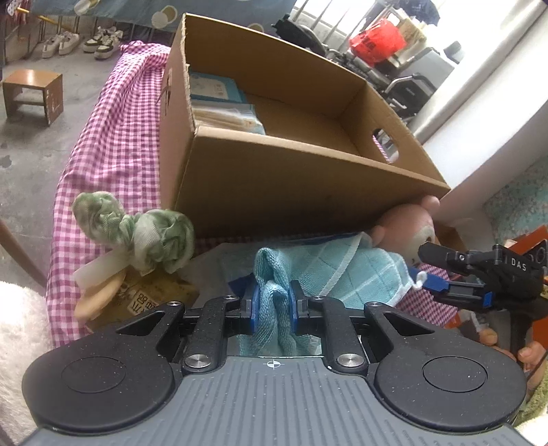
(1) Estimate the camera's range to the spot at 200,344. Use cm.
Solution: Roughly 7.0 cm from the viewpoint.
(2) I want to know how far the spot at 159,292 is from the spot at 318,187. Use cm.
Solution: About 14.2 cm.
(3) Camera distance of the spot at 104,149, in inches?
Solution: Roughly 8.1 in from the viewpoint.
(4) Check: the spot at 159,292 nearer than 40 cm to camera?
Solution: Yes.
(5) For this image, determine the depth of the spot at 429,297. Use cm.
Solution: Roughly 33.9 cm from the viewpoint.
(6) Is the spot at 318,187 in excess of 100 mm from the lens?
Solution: Yes.
